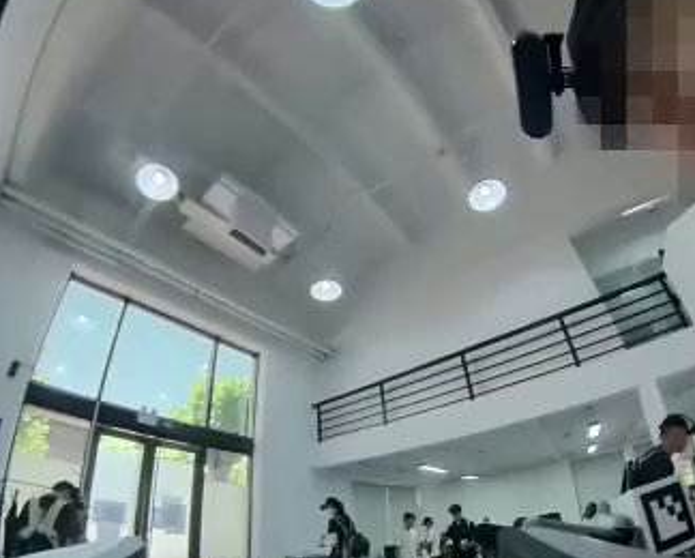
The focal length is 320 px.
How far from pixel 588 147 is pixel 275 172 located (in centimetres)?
524.5

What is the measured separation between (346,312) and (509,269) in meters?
3.36

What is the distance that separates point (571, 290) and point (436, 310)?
2171 mm

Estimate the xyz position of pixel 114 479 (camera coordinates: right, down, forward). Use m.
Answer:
(-3.121, 2.444, 3.076)

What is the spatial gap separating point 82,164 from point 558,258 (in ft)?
23.96

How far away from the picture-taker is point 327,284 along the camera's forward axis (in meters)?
5.62

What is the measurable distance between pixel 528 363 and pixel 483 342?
75.3cm

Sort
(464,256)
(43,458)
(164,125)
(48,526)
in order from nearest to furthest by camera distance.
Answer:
1. (48,526)
2. (43,458)
3. (164,125)
4. (464,256)

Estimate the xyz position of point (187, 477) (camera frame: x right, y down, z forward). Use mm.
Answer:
(-2412, 2824, 3825)

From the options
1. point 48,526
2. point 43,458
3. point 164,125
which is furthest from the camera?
point 164,125

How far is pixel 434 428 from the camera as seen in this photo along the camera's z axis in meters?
4.49

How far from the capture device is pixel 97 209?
4.34m

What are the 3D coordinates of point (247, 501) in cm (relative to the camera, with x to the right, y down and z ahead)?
(-163.0, 351.0, 421.7)

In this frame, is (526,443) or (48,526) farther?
(526,443)

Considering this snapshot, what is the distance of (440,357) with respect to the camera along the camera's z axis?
5004mm

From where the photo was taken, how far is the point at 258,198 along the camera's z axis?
15.610ft

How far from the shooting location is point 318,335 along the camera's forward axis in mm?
6969

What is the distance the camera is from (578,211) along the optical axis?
5.02 meters

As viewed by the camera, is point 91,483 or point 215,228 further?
point 215,228

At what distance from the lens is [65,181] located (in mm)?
4120

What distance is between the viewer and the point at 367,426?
17.226ft

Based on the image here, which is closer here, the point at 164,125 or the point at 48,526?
the point at 48,526

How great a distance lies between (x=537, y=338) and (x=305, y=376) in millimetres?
4386
